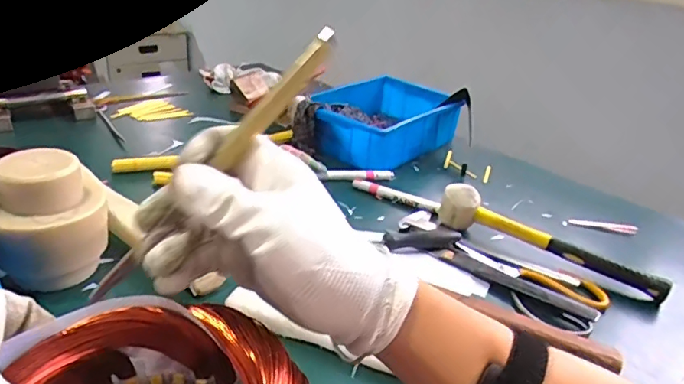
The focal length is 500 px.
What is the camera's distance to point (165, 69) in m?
2.472

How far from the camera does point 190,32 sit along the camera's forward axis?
2.620 metres

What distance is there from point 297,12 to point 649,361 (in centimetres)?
203.4

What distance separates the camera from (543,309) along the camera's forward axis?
0.561 meters

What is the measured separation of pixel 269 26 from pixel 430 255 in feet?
6.767

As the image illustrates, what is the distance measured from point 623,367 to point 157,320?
45.7cm

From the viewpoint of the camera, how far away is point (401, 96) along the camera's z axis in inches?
42.25

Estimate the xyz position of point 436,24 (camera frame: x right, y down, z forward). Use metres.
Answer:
(0.321, -0.570, 1.703)

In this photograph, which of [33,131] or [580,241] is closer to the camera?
[580,241]

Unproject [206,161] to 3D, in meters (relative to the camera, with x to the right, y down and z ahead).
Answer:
(-0.070, -0.016, 0.258)

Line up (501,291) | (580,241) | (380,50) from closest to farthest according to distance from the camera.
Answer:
(501,291), (580,241), (380,50)

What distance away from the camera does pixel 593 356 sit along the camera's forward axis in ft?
1.616

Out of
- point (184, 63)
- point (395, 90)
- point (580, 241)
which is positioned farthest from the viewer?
point (184, 63)

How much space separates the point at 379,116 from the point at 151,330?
0.863 m

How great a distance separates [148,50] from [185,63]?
18.9 cm

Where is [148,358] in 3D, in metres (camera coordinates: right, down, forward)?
(-0.099, 0.085, 0.256)

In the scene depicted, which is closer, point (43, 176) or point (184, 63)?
point (43, 176)

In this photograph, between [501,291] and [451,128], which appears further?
[451,128]

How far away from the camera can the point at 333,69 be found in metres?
2.320

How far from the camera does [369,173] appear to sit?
2.661 feet

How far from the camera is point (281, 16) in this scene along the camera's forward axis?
7.666 ft

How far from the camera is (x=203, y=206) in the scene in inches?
9.45

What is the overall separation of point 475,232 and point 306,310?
50.0 centimetres
